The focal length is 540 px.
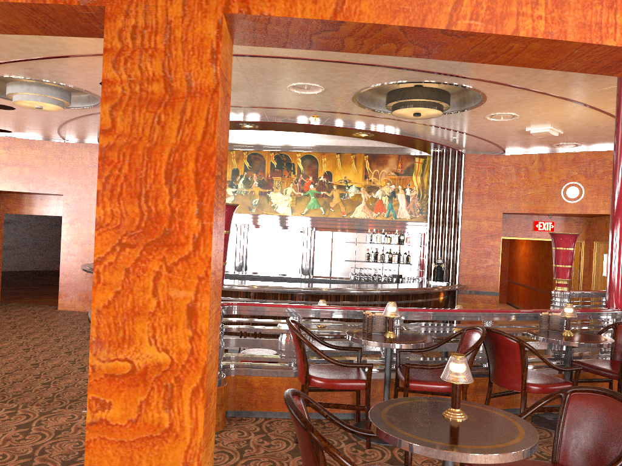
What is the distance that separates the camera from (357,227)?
10917 millimetres

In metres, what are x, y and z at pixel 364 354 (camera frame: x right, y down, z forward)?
(0.85, 1.79, 8.48)

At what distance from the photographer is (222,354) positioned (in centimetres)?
388

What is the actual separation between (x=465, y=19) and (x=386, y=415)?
1.47 m

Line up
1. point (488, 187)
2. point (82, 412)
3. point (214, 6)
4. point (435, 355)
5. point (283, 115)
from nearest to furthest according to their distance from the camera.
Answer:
1. point (214, 6)
2. point (82, 412)
3. point (283, 115)
4. point (435, 355)
5. point (488, 187)

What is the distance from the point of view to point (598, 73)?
1.93m

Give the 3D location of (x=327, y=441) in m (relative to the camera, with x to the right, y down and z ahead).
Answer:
(0.05, 0.67, 1.79)

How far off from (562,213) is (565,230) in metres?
0.96

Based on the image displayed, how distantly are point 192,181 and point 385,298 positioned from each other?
7.43 m

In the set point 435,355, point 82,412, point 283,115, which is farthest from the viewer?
point 435,355

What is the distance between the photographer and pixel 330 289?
8164 mm

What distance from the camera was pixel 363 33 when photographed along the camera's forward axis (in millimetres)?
1666

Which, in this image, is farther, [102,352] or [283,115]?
[283,115]

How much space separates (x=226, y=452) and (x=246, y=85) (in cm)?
447

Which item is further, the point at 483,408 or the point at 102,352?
the point at 483,408

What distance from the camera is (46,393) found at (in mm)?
5762

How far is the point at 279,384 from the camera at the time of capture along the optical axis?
417 centimetres

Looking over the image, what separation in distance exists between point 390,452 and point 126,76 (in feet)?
9.78

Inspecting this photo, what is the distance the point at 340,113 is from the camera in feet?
25.4

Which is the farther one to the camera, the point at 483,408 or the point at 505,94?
the point at 505,94

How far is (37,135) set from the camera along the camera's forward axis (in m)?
11.0

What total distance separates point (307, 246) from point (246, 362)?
21.2 ft

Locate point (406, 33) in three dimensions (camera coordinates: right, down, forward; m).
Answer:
(0.29, -0.63, 1.65)
